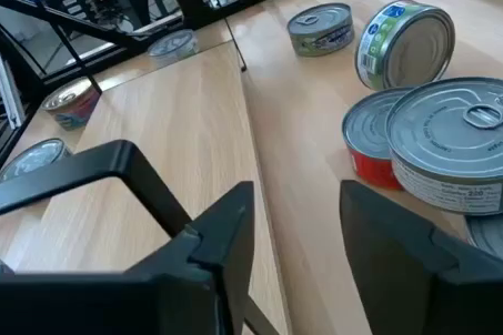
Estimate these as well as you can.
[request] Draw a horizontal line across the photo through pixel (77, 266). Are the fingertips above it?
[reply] yes
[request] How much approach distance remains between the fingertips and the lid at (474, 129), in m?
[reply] 0.096 metres
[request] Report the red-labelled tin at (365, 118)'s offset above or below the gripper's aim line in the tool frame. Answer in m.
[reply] down by 0.033 metres
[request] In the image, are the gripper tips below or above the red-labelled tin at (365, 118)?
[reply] below
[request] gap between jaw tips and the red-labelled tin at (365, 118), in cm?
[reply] 19.8 centimetres
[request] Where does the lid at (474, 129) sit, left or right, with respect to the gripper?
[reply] right
